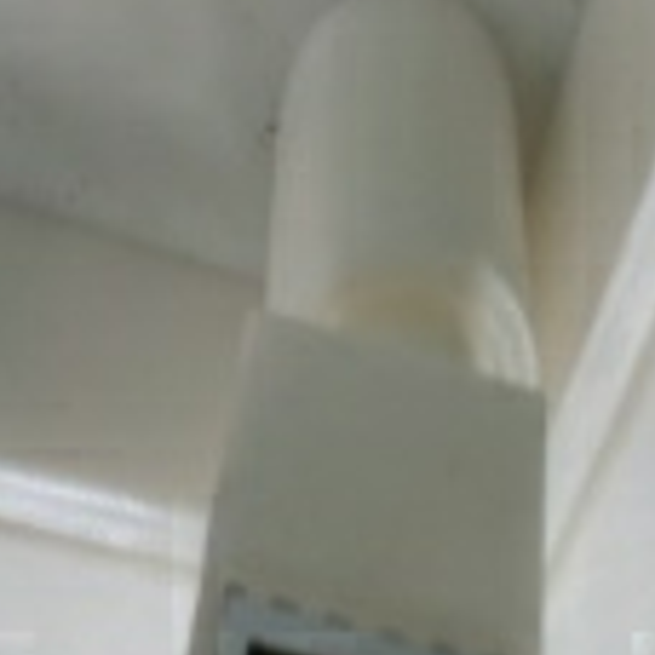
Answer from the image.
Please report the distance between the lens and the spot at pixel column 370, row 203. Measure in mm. 100 millimetres
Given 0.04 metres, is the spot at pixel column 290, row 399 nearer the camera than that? no
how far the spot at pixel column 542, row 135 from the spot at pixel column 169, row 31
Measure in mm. 50 millimetres
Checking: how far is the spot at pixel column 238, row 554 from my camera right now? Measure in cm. 8.1 centimetres
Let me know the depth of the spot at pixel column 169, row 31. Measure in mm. 118 millimetres
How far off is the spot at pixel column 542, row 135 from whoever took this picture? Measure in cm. 12.3 centimetres
